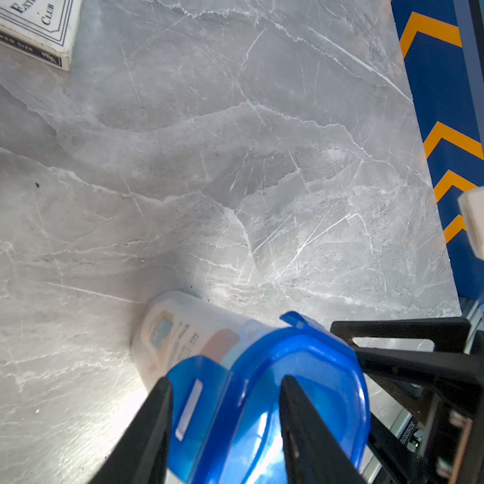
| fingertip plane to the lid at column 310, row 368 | 0.010 m |
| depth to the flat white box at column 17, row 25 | 0.163 m |
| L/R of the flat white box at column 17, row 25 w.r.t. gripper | Left |
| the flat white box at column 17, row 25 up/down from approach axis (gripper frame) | Up by 0.121 m |
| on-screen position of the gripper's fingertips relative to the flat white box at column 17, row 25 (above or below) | Below |
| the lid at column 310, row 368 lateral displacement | Right by 0.032 m |
